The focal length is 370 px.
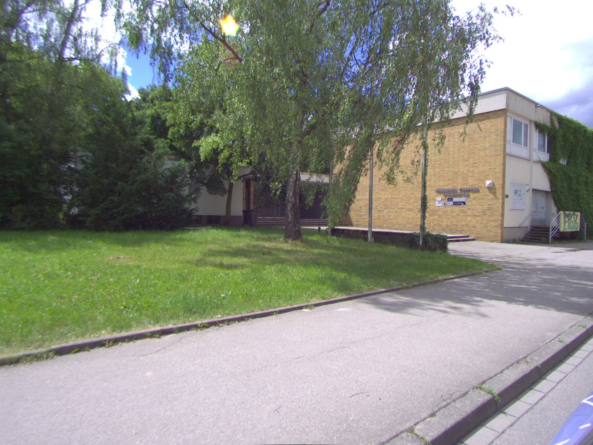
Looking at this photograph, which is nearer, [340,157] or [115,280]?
[115,280]

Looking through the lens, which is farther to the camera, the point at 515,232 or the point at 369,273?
the point at 515,232

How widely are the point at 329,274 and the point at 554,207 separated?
24.4 meters

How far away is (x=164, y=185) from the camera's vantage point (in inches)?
677

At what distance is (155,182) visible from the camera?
53.9 ft

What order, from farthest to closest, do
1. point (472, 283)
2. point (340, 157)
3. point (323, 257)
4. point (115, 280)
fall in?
point (323, 257) → point (340, 157) → point (472, 283) → point (115, 280)

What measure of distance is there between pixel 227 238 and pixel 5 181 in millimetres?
10134

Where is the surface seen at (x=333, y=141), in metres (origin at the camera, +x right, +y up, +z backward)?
(0.98, 2.07, -9.73)

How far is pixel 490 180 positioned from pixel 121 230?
1933cm

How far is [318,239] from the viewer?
14.8m

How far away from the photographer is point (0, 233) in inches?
504

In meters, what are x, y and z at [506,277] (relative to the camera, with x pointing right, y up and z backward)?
(4.79, -1.21, -8.39)

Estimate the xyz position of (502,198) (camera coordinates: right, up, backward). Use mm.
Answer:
(11380, 1271, -20207)

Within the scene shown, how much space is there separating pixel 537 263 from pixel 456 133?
13.0 meters

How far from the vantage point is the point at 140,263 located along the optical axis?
313 inches

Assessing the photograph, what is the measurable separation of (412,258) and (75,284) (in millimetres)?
8140

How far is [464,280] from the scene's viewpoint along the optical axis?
783 cm

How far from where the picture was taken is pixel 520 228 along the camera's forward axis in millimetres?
21581

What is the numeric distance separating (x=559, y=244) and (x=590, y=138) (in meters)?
14.7

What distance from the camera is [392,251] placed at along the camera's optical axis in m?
12.5

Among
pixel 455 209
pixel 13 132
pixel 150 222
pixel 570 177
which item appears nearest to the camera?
pixel 13 132

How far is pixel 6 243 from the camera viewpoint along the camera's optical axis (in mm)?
10419

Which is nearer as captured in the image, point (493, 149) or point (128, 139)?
point (128, 139)
